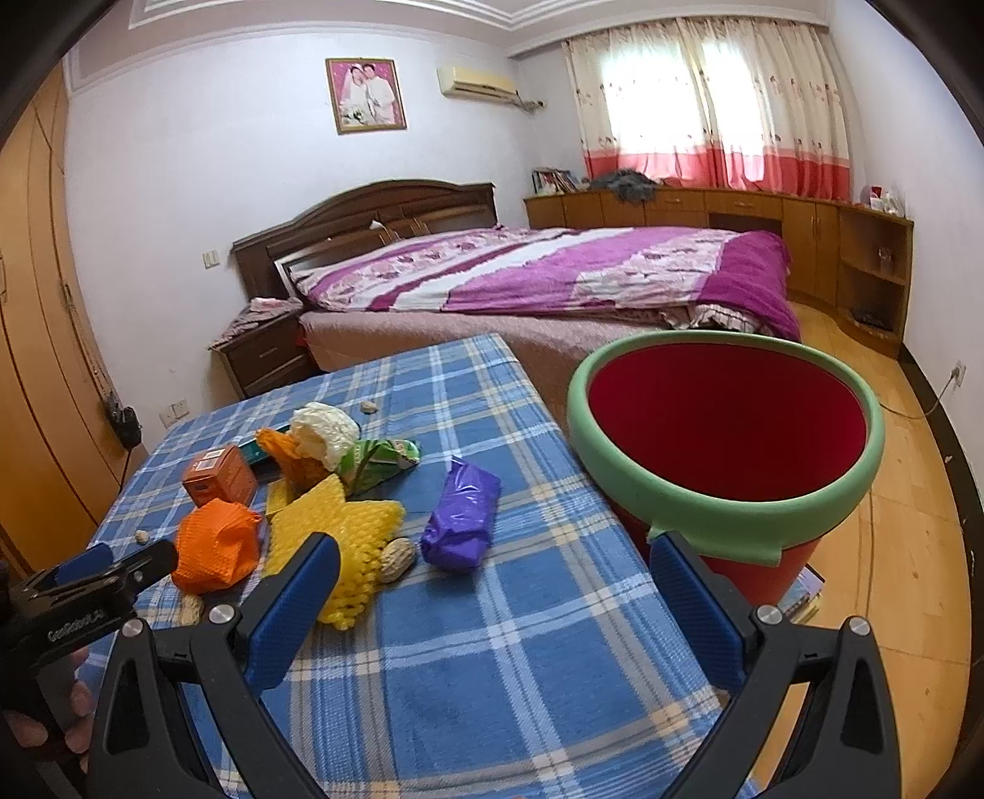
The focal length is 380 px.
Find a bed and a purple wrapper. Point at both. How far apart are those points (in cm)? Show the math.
Bed: at (554, 277), depth ≈ 85.3 cm
Purple wrapper: at (462, 517), depth ≈ 19.1 cm
Offset across the image ≈ 43.9 cm
Depth offset = 85.3 - 19.1 = 66.2 cm
Straight-line distance = √(offset across the image² + depth offset²) = √(43.9² + 66.2²) = 79.4 cm
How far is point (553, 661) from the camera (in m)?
0.139
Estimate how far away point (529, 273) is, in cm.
97.1
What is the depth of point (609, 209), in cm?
267.8
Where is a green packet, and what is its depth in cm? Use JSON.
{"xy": [385, 458], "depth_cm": 25.2}
